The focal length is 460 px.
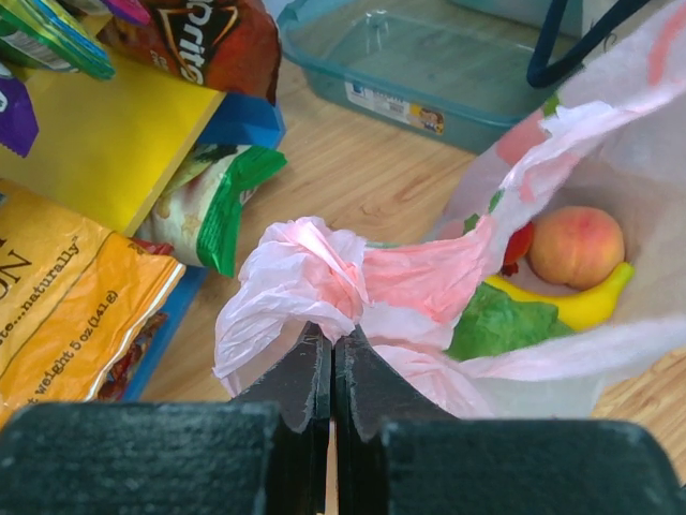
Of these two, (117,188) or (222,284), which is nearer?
(117,188)

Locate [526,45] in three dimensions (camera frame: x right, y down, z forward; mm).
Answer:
(244, -282, 617)

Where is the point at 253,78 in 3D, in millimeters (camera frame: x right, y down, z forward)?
(-81, -161, 419)

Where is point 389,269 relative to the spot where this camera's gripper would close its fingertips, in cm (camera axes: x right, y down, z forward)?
(2.0, -1.4, 1.9)

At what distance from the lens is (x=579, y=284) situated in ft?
1.335

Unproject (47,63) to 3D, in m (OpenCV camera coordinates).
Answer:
(-0.164, -0.107, 0.253)

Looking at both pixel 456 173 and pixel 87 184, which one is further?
pixel 456 173

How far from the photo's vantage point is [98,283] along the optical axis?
0.302 meters

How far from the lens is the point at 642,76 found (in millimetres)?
230

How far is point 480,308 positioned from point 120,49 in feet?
1.347

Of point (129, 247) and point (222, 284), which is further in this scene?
point (222, 284)

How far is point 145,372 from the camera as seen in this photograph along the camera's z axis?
1.455 feet

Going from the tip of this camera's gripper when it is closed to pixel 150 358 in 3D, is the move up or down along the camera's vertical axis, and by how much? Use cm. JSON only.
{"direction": "down", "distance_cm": 8.0}

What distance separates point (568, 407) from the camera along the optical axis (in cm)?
24.3

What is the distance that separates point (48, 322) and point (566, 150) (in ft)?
1.026

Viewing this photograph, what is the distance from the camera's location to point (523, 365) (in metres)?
0.228

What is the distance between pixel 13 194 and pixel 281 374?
0.328 meters

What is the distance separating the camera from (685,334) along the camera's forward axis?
8.98 inches

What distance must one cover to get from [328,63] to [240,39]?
0.155 meters

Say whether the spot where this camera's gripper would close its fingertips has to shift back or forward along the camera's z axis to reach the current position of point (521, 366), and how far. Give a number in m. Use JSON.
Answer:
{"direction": "forward", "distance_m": 0.078}

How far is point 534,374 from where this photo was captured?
0.227 metres

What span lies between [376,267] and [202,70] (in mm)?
335

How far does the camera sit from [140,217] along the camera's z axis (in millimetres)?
379

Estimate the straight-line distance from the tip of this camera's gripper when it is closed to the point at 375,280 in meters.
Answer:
0.024

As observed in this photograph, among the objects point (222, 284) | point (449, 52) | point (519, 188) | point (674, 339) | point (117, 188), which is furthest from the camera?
point (449, 52)

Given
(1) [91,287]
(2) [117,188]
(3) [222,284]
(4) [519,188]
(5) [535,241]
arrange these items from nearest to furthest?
(4) [519,188]
(1) [91,287]
(2) [117,188]
(5) [535,241]
(3) [222,284]

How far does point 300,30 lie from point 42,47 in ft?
1.488
